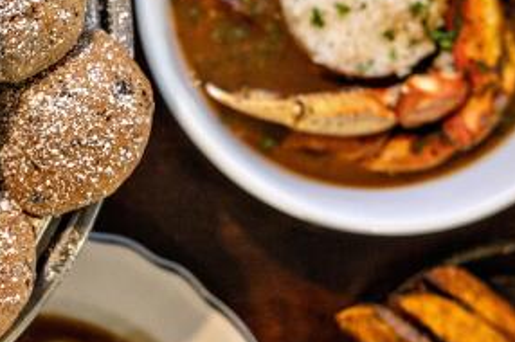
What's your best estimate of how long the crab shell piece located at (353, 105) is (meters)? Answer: About 0.105 meters
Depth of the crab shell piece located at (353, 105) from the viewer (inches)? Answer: About 28.1 inches
